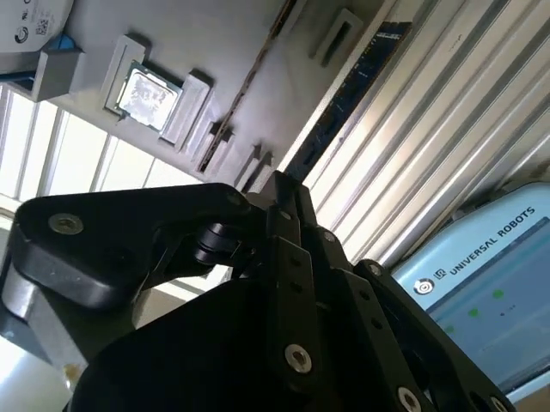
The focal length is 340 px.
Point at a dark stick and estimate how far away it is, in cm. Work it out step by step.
Location: (348, 91)
Endpoints: (293, 177), (398, 22)
Span in the image = √((398 - 293)² + (177 - 22)²) = 187 px
Physical span ≈ 7.8 cm
Distance from the camera = focal length · physical span / span in the image = 340 · 7.8 / 187 = 14.2 cm
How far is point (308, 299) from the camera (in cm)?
7.9
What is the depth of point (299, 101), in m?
0.24
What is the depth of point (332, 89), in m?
0.24
